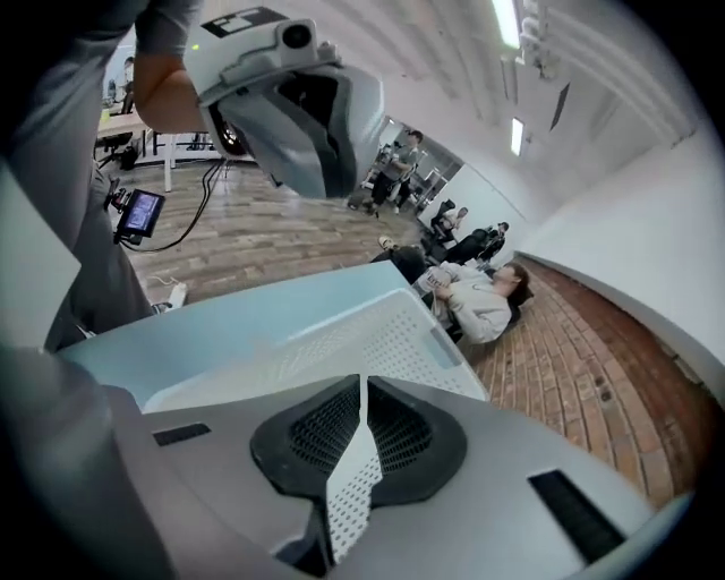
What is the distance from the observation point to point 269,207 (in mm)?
1767

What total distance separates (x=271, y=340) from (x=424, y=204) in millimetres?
4840

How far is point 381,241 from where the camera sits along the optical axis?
4.873 feet

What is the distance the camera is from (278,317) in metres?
0.378

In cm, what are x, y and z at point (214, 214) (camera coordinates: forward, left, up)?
(130.1, 146.8, 77.1)

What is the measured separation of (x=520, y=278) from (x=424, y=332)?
1.143 meters

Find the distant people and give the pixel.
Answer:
[402, 160]

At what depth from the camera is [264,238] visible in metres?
1.483

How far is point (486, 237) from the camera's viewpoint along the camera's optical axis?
1892 millimetres

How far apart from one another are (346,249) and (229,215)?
52.67 inches

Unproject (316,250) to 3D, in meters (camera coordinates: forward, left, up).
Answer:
(1.764, 0.494, 0.441)

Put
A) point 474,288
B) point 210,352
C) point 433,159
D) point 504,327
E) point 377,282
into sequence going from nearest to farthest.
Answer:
point 210,352
point 377,282
point 504,327
point 474,288
point 433,159

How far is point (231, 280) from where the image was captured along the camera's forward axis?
109.8cm

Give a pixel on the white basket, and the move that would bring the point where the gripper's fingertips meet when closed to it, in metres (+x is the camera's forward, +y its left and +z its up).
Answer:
(385,330), offset (0.246, -0.054, -0.026)

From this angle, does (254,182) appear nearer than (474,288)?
No

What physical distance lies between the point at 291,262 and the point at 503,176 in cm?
444.6

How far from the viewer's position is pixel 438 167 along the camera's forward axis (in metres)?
3.496

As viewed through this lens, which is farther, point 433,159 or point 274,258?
point 433,159

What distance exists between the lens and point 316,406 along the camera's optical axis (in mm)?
69
